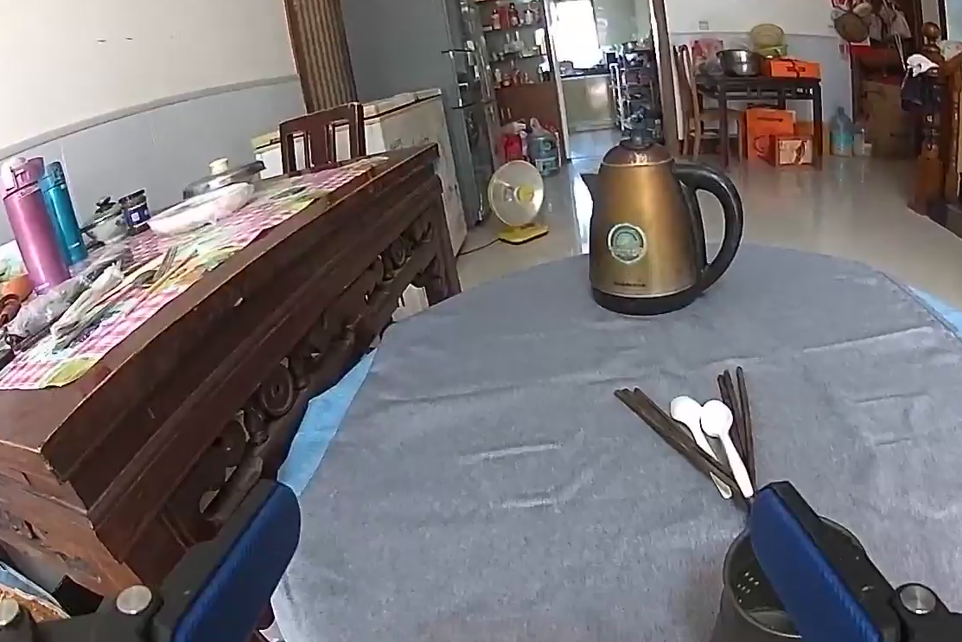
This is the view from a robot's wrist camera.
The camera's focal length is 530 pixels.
(1) One statement says the bronze kettle is right of the image centre; another says it is left. Which should be rejected, the first or the second?
Solution: The second.
(2) Stitching this image onto the right end of a panorama, would the bronze kettle sit nearer the stitch line than the far edge?
Solution: No.
(3) The dark utensil holder located at (756, 640) would fall on which page of a book spread, left or right, if the image is printed as-is?
Solution: Right.
